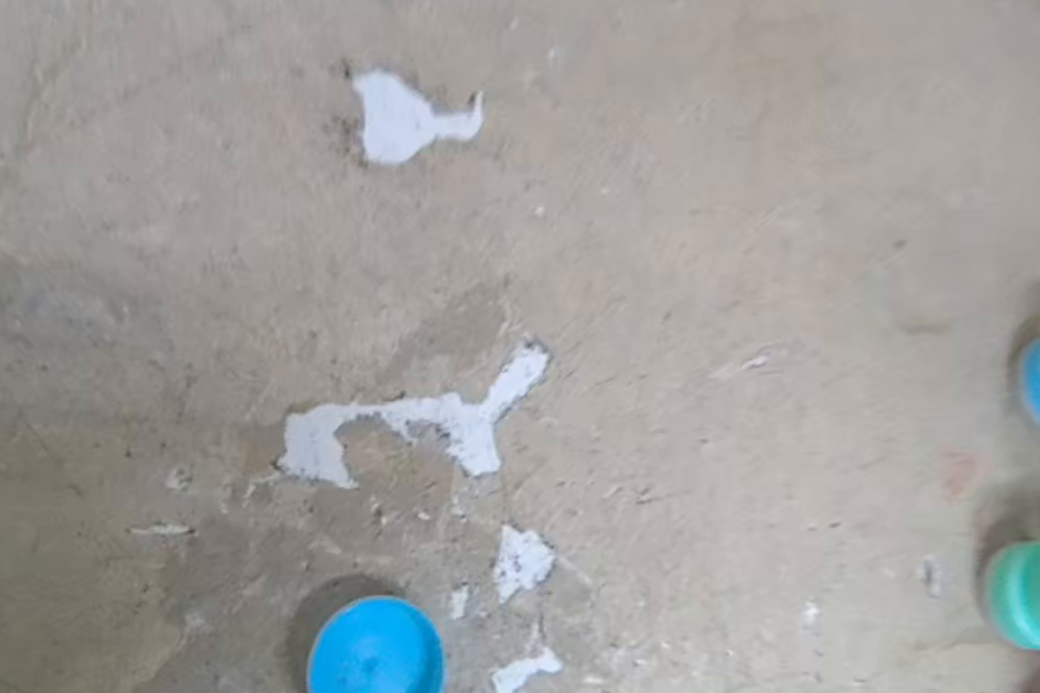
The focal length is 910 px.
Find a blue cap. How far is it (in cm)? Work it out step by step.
Pixel: (376, 673)
Edges: (307, 674), (446, 674)
Size in pixels = 446 − 307 = 139 px
True size ≈ 2.6 cm
Depth = focal length × true size ÷ size in pixels = 910 × 2.6 ÷ 139 = 17.0 cm
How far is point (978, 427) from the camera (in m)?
0.254
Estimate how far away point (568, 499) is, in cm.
20.4
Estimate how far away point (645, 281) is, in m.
0.223
